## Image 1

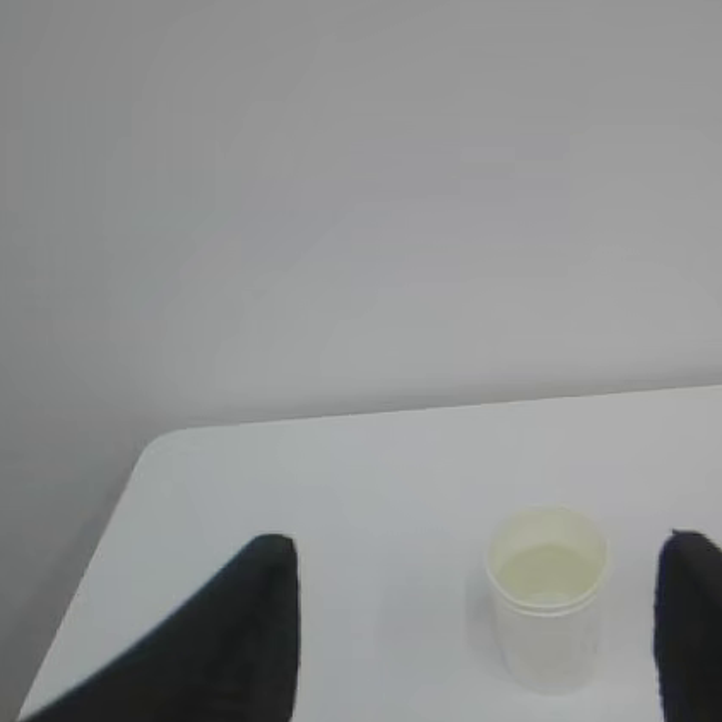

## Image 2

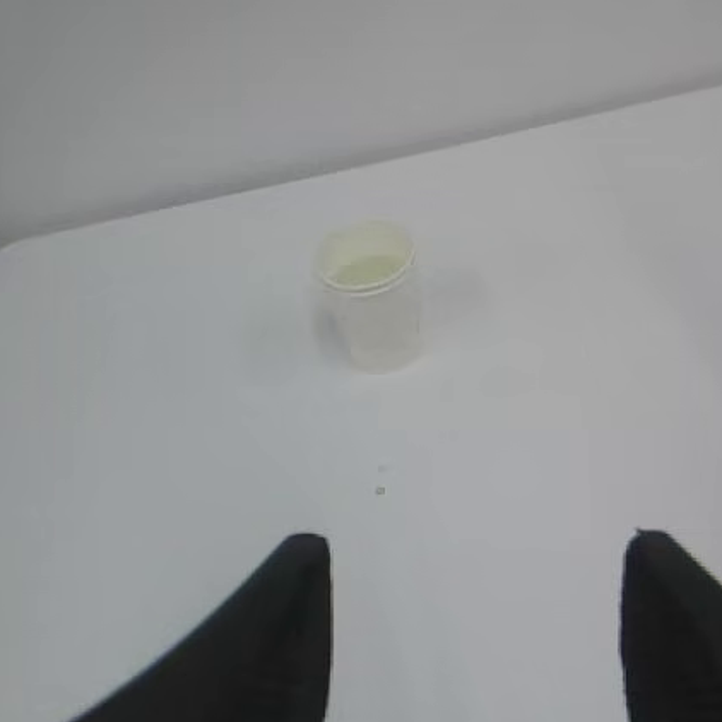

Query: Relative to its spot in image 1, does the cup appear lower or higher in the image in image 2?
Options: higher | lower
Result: higher
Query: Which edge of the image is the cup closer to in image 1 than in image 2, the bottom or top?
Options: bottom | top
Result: bottom
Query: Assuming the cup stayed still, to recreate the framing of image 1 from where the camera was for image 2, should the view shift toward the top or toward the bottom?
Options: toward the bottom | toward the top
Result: toward the top
